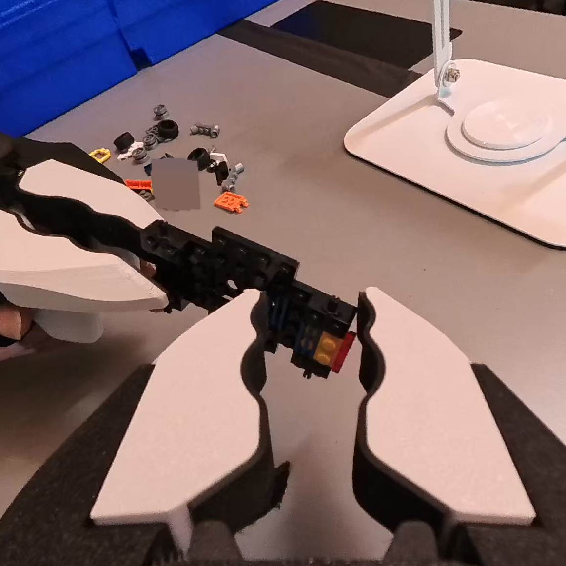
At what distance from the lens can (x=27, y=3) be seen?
2.092ft

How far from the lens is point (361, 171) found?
0.33 meters

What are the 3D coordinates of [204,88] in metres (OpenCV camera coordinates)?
(-0.092, -0.230, 0.508)

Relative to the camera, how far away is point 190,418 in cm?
7.8

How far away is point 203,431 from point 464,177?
0.28 m

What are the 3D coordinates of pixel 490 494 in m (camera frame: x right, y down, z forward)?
(0.034, 0.035, 0.060)

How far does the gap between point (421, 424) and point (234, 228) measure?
0.27 metres

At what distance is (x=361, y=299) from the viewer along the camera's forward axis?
0.394 ft

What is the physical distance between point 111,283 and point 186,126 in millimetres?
356

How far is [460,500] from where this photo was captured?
0.06 meters

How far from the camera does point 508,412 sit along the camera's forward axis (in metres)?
0.07

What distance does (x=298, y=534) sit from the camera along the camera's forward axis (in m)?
0.17

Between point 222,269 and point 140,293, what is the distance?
0.03 metres

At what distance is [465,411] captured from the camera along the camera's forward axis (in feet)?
0.25

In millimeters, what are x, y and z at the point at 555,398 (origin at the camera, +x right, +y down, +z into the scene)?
(136, 58, 181)

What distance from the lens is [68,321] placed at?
0.18m
